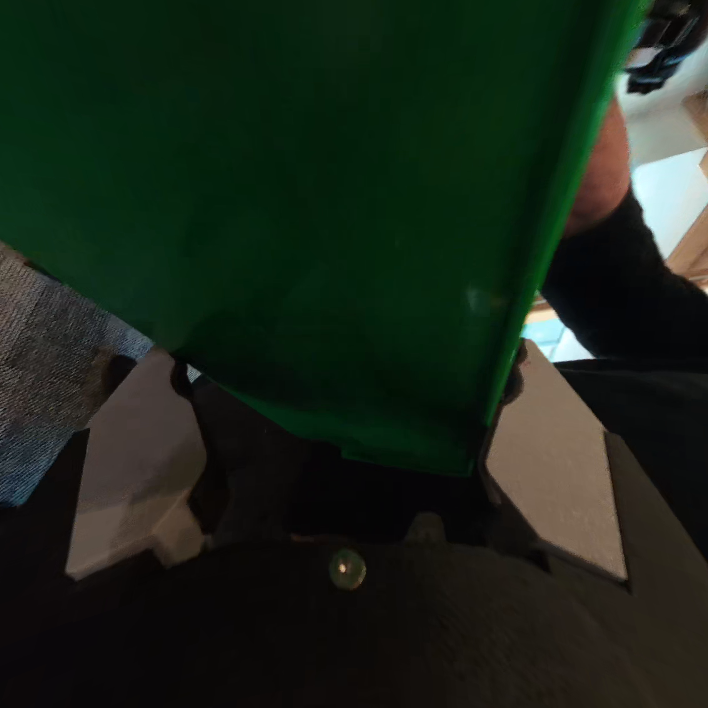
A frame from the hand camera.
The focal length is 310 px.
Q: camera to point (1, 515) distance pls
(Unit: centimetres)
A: 61.0 cm
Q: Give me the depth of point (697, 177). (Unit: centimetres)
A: 291.6 cm
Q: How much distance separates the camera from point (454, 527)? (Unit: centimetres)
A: 14.1 cm
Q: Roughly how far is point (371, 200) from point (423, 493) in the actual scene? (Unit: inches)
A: 5.5 in
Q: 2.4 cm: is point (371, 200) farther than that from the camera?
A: Yes
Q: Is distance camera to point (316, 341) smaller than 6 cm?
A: No
